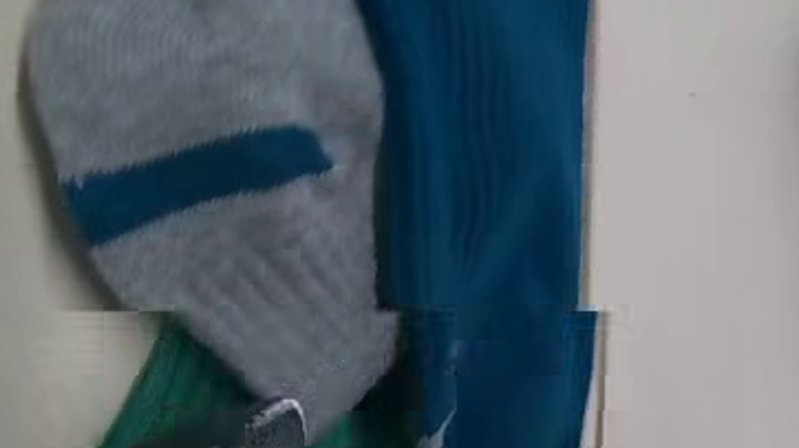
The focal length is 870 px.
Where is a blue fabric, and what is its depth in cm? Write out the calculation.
Position in the image: (118, 201)
Opposite edges: (73, 216), (312, 137)
Size in the image = sqrt((312 - 73)**2 + (216 - 137)**2) = 252 px
True size ~ 3.2 cm
Depth = focal length * true size / size in the image = 870 * 3.2 / 252 = 11.0 cm
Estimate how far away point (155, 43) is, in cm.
11.6
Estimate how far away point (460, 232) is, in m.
0.154
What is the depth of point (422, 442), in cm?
14.2
